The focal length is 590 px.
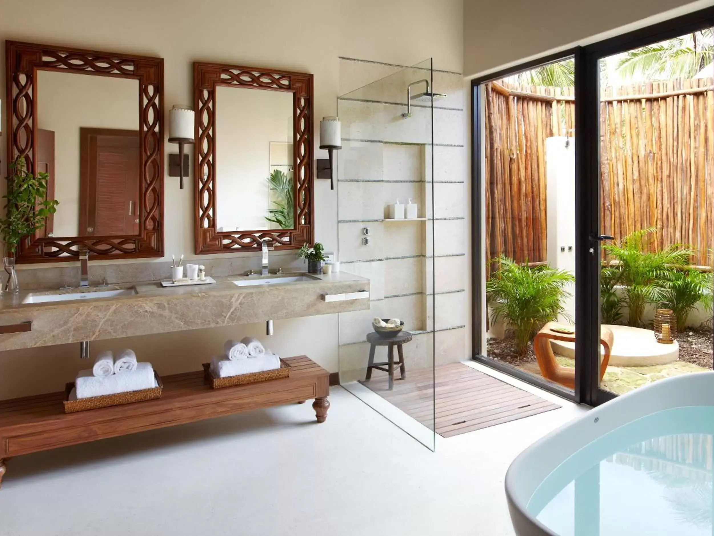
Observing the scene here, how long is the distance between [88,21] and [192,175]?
104 cm

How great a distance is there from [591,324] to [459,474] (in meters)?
1.46

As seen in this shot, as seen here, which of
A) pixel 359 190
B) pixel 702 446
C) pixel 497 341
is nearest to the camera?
pixel 702 446

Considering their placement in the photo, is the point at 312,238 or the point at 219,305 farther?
the point at 312,238

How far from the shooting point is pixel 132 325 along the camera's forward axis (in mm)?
3010

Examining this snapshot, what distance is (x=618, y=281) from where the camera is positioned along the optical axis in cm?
365

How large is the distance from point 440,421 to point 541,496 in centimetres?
165

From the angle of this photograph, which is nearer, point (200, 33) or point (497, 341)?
point (200, 33)

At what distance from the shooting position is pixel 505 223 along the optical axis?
4476 mm

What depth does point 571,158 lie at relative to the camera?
386cm

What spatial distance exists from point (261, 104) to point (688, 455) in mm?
3076

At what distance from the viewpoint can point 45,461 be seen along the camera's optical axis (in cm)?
314

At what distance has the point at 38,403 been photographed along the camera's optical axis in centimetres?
309

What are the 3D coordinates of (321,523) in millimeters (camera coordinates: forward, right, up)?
(2502, -150, -1083)

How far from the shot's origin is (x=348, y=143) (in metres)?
3.96

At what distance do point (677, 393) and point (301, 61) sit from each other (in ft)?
9.89

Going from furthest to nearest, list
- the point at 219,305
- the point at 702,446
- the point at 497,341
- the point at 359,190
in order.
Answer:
the point at 497,341 > the point at 359,190 > the point at 219,305 > the point at 702,446

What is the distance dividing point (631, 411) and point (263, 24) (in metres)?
3.16

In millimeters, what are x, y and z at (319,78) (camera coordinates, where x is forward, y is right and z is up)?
(4093, -260, 1316)

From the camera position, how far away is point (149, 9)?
11.7 ft

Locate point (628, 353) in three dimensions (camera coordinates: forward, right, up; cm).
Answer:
(363, 167, -53)

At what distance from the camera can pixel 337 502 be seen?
268cm

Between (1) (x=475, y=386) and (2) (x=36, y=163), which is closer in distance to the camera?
(2) (x=36, y=163)
